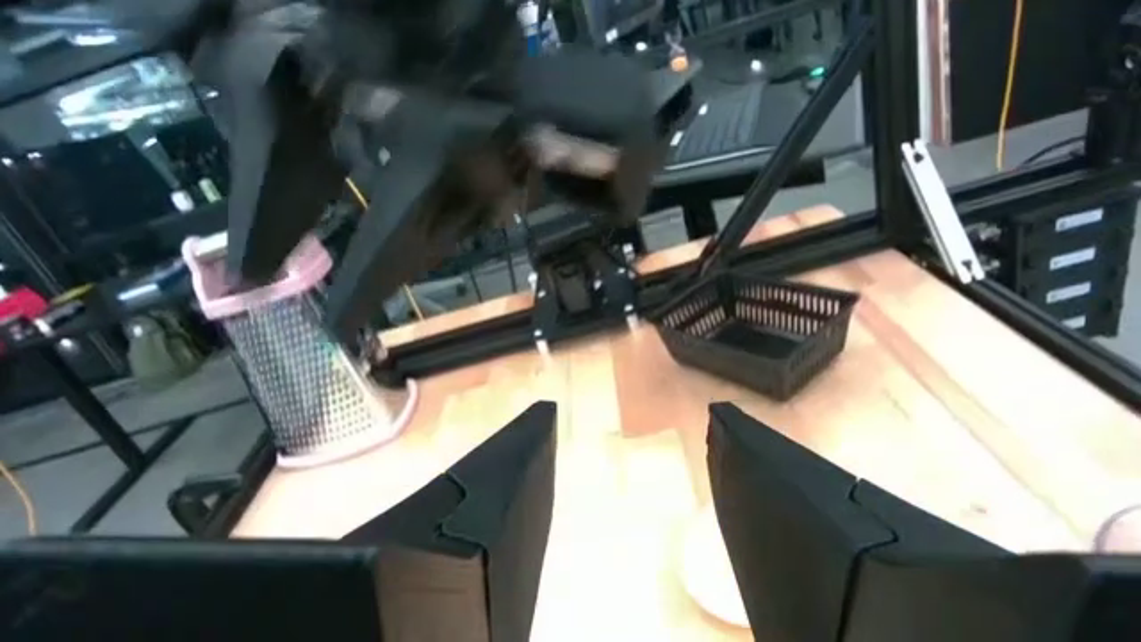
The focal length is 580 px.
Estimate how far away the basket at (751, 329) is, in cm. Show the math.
True size ~ 16.3 cm
Edge pixels: (673, 304), (837, 353)
Size in the image = sqrt((837 - 673)**2 + (353 - 304)**2) = 171 px
Distance from the camera = focal length * true size / size in the image = 580 * 16.3 / 171 = 55.3 cm
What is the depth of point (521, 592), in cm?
7.6
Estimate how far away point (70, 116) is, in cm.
322.1
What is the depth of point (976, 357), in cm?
45.4
